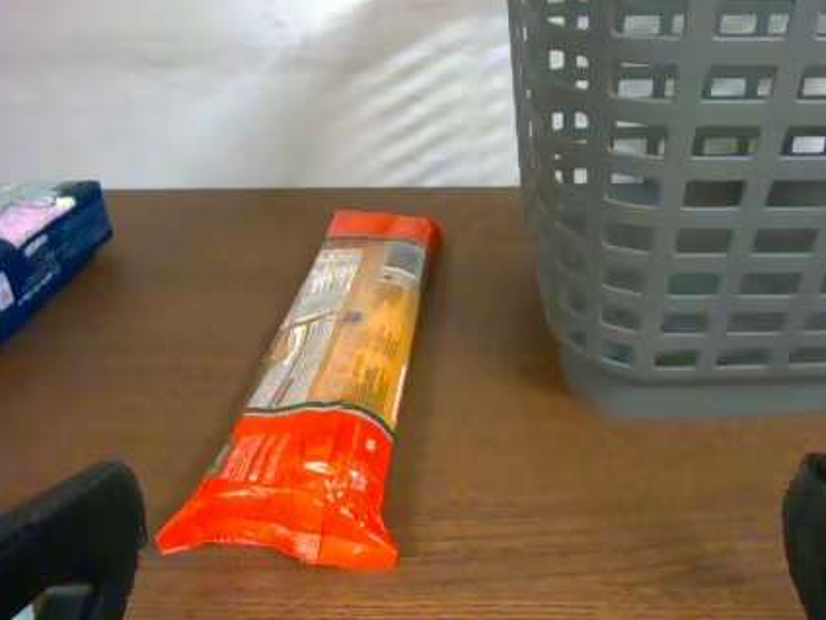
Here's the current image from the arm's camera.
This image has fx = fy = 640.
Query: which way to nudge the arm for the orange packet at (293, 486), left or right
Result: Left
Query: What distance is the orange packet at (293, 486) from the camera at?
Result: 26.5 cm
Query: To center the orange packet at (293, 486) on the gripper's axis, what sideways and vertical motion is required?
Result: Left 7.7 cm, then down 12.5 cm
